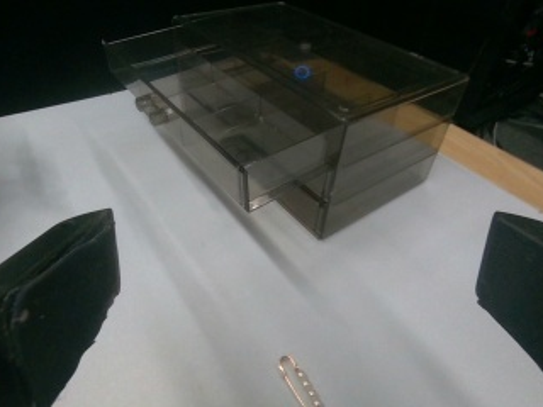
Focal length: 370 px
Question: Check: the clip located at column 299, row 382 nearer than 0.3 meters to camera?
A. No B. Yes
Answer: B. Yes

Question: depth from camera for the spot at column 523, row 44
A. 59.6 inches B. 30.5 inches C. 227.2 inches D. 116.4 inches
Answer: A. 59.6 inches

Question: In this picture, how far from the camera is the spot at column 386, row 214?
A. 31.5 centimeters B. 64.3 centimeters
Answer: A. 31.5 centimeters

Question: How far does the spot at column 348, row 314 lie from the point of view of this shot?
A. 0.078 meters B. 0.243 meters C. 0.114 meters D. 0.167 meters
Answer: B. 0.243 meters

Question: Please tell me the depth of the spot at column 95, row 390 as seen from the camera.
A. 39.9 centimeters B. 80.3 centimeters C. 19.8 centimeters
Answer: C. 19.8 centimeters

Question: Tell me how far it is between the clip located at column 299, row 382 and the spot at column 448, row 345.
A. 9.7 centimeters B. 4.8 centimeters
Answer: A. 9.7 centimeters

